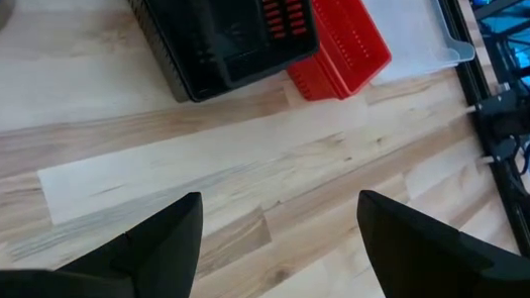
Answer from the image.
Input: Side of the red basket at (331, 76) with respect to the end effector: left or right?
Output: Right.
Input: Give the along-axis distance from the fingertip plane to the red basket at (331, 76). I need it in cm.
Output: Roughly 26.7 cm.
